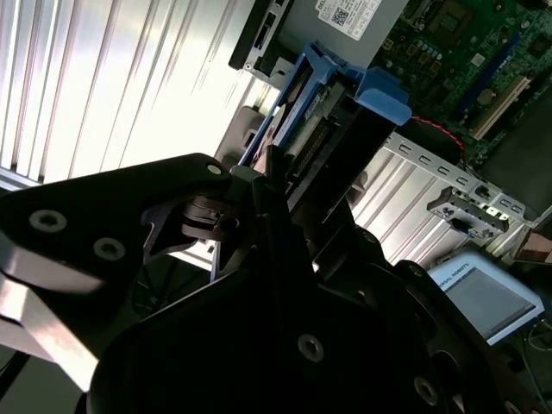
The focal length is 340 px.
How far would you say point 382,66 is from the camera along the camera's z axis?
0.41 m

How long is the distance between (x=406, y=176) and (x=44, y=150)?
52.9 centimetres

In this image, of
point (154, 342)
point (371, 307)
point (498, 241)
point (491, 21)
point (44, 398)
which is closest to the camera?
point (154, 342)

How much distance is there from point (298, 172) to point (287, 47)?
17.2 centimetres

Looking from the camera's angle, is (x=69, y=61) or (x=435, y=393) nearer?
(x=435, y=393)

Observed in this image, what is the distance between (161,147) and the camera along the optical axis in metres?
0.48

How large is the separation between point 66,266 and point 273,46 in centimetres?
24.7

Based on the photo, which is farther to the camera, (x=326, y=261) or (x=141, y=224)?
(x=326, y=261)

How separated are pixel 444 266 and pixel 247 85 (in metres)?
0.42

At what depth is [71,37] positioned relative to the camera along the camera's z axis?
412 millimetres

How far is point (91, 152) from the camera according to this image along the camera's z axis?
0.49m

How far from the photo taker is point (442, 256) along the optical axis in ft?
1.88

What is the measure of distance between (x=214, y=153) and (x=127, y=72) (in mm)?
150

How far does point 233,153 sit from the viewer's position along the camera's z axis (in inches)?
18.93

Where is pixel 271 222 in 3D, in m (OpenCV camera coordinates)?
(-0.001, 0.005, 0.097)

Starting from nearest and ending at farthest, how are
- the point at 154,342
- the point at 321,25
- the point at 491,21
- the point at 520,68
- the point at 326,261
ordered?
the point at 154,342 < the point at 326,261 < the point at 321,25 < the point at 491,21 < the point at 520,68

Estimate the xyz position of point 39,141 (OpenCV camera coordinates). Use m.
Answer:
(-0.336, -0.090, 0.481)

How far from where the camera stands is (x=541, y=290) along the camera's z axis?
560 millimetres

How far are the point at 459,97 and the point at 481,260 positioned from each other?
0.27 meters

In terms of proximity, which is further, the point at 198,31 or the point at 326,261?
the point at 198,31

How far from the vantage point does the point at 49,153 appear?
0.49m

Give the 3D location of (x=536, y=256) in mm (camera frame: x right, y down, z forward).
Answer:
(432, 85, 559)

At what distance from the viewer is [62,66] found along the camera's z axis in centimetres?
43.0
